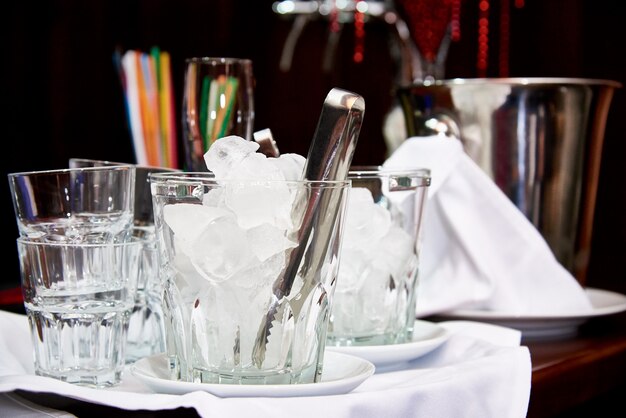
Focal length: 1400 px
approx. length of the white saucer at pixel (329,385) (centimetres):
13.7
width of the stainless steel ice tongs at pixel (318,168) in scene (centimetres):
2.3
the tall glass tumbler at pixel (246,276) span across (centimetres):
11.8
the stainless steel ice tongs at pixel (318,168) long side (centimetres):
16.8
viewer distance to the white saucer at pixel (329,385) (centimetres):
79.2
